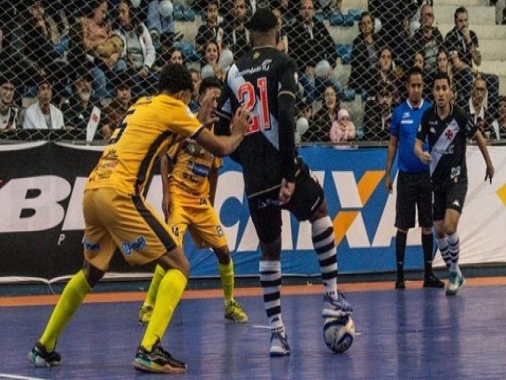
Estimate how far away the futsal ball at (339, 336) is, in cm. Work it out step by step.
Edge pixels: (339, 317), (339, 353)
Actual size ≈ 26.3 cm
Size in pixels = 353 - 317 = 36 px
Focal length ≈ 1250 px
Depth = focal length × actual size / size in pixels = 1250 × 26.3 / 36 = 913.2 cm
